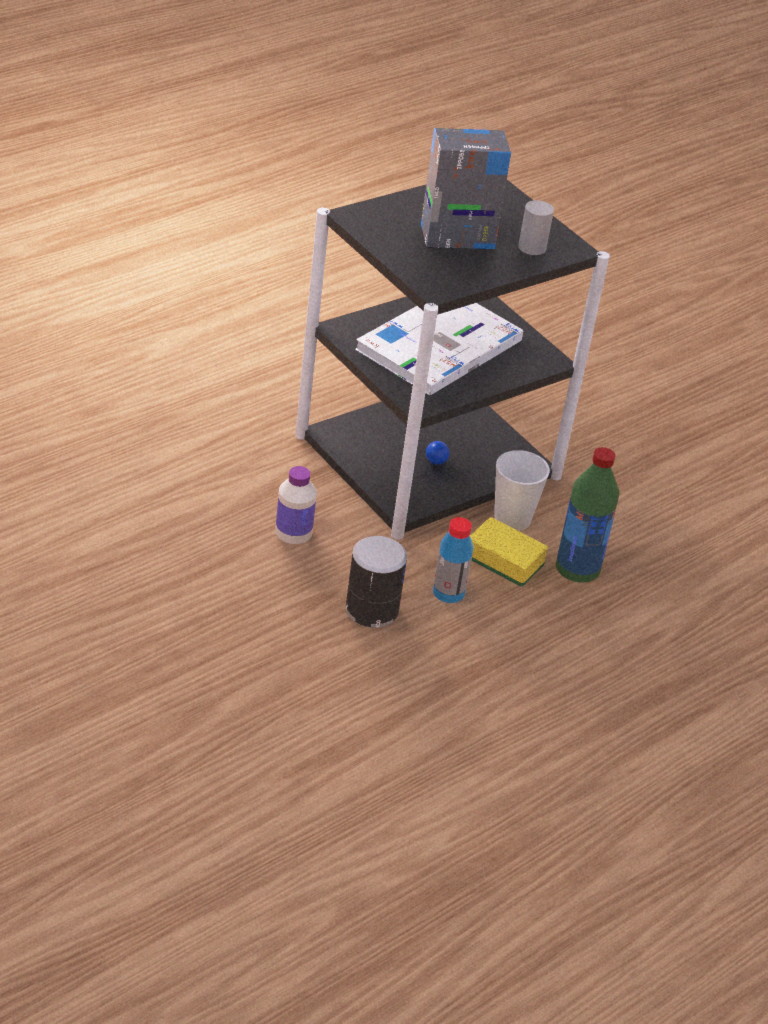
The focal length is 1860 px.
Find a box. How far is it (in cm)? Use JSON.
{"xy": [465, 188], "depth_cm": 250.5}
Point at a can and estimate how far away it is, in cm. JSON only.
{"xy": [376, 581], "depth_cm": 249.2}
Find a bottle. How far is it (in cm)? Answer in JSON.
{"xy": [589, 520], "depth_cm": 259.5}
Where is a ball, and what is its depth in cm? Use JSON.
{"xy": [437, 452], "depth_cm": 279.1}
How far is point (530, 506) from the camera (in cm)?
271.0
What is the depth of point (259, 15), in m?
3.940
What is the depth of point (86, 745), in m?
2.335
